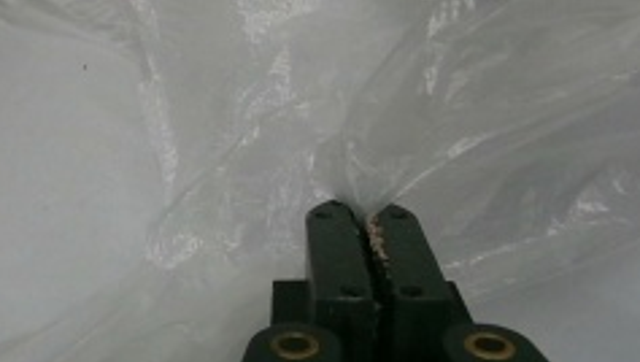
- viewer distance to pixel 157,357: 0.094 metres
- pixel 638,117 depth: 0.147 metres
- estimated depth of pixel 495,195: 0.129 metres
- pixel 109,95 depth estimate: 0.153 metres
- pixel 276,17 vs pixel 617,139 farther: Pixel 276,17
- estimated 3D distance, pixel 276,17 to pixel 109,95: 0.050 metres
